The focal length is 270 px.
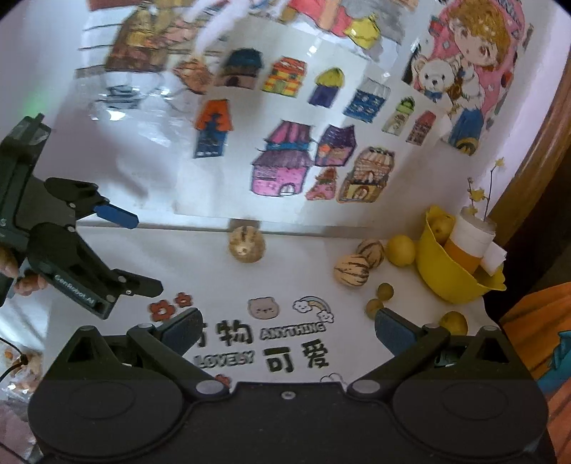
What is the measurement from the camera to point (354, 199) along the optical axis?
1.360 feet

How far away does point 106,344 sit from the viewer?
0.213 feet

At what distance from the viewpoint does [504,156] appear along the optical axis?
1.335 feet

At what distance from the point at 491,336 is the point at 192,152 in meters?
0.329

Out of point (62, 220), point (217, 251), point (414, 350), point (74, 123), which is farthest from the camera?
point (217, 251)

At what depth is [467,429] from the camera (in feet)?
0.115

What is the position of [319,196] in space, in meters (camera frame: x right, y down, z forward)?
(0.045, -0.073, 0.390)

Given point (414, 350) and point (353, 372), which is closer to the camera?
point (414, 350)

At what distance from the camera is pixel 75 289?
0.138 meters

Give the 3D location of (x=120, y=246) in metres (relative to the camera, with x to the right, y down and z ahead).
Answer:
(-0.228, 0.001, 0.311)

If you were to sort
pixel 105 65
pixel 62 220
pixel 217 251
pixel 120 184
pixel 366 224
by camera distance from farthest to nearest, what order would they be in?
1. pixel 366 224
2. pixel 217 251
3. pixel 120 184
4. pixel 105 65
5. pixel 62 220

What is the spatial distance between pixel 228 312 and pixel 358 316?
181mm

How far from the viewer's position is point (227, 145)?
0.994 ft

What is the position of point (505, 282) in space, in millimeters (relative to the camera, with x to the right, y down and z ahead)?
(631, 106, 584)

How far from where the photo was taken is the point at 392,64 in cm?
26.6

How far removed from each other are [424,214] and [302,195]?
0.290 m

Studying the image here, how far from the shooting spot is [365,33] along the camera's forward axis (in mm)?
230

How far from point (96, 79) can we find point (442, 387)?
355mm

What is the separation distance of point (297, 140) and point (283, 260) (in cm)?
17.3

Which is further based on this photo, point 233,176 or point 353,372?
point 233,176

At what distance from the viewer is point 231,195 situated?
347mm

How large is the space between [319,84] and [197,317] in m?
0.277
